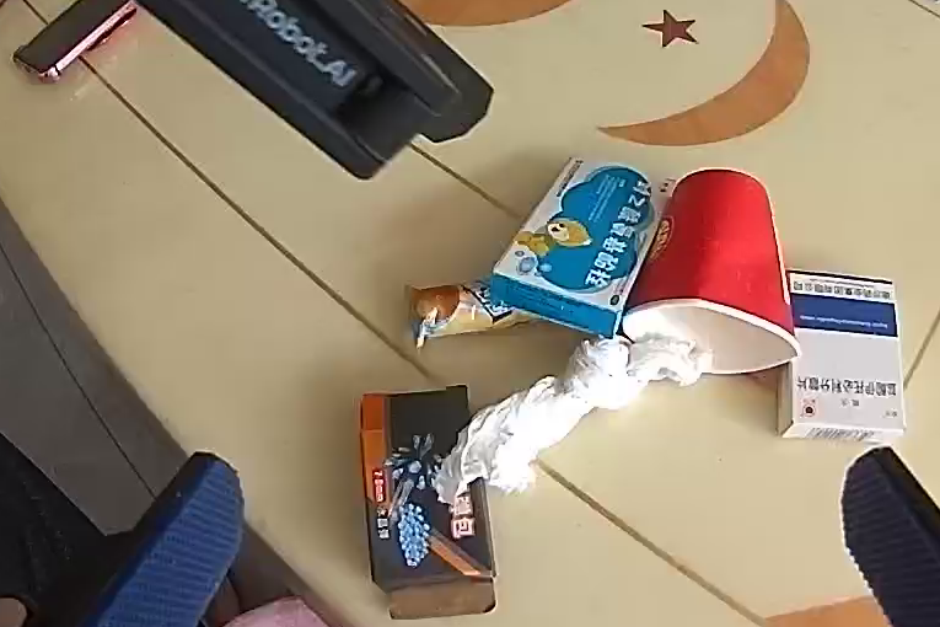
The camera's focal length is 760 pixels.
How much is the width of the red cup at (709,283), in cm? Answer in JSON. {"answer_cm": 7.0}
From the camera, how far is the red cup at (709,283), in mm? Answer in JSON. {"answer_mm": 327}
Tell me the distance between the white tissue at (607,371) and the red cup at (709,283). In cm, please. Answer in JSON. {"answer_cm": 6.0}
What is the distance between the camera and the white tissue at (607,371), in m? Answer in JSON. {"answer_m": 0.333}
